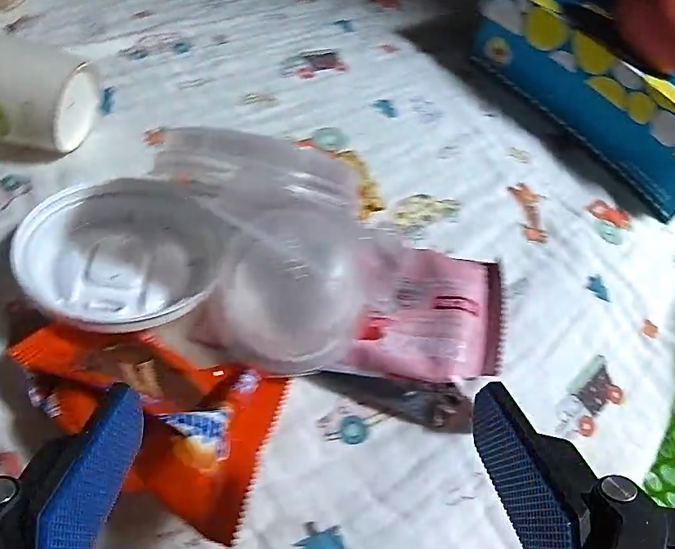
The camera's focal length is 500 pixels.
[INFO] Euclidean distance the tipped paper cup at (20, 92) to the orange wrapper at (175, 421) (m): 0.19
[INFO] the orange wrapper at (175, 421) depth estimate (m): 0.15
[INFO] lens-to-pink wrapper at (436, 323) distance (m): 0.22
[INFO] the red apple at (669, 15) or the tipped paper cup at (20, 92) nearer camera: tipped paper cup
